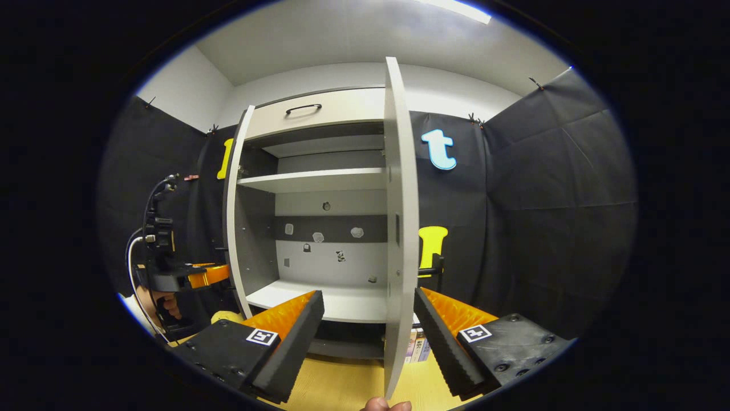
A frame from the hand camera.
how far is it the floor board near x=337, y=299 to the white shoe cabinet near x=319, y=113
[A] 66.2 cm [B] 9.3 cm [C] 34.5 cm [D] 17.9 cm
A

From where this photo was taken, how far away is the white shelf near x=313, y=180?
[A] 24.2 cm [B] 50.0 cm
B

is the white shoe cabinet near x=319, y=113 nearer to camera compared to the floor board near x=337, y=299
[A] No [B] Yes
B

